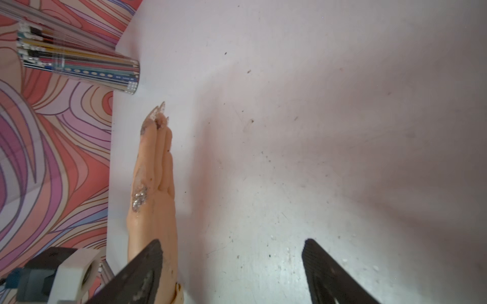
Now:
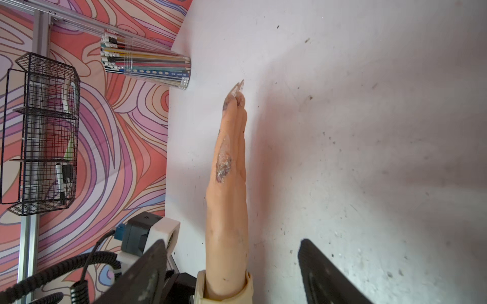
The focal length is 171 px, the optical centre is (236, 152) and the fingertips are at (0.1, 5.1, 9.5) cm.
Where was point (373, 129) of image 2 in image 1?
[295, 152]
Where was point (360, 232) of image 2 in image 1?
[288, 234]
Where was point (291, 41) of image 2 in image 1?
[236, 69]
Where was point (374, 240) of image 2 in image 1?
[297, 240]
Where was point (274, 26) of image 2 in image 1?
[222, 52]
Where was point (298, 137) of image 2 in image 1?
[243, 154]
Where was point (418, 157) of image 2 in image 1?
[322, 175]
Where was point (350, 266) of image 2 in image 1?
[282, 262]
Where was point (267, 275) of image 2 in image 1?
[218, 282]
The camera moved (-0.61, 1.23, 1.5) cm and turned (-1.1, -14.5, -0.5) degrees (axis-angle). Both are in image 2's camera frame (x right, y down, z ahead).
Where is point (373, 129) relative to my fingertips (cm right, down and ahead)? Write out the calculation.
Same point in image 1: (295, 152)
Lens distortion: small
Without the rotation = (295, 152) rotated by (1.1, 14.5, 0.5) degrees = (349, 149)
Shift in x = 349 - 373 = -24 px
Pixels from centre = 349 - 236 = 113 px
Depth = (focal length * move right - pixels from centre * move ahead) / shift = (171 * (-0.61) - 113 * 1.5) / (-24) = (-104.31 - 169.5) / (-24) = -273.81 / (-24) = 11.4 cm
Right of the camera = (x - centre x) * depth / focal length = (373 - 236) * 11.4 / 171 = 9.1 cm
Down from the camera = (y - centre y) * depth / focal length = (129 - 152) * 11.4 / 171 = -1.5 cm
Offset = (right, down, depth) - fingertips = (9.1, -1.5, 11.4) - (0.1, 5.1, 9.5) = (9.0, -6.6, 1.9) cm
Between the fingers? no
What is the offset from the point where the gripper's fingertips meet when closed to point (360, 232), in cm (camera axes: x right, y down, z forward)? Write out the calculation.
Same point in image 1: (288, 234)
Lens distortion: small
Without the rotation = (288, 234) rotated by (1.1, 14.5, 0.5) degrees = (339, 240)
Shift in x = 339 - 360 = -21 px
Pixels from centre = 339 - 236 = 103 px
Depth = (focal length * move right - pixels from centre * move ahead) / shift = (171 * (-0.61) - 103 * 1.5) / (-21) = (-104.31 - 154.5) / (-21) = -258.81 / (-21) = 12.3 cm
Right of the camera ≈ 9.0 cm
Down from the camera ≈ 5.4 cm
Offset = (right, down, depth) - fingertips = (9.0, 5.4, 12.3) - (0.1, 5.1, 9.5) = (8.9, 0.3, 2.8) cm
Between the fingers? no
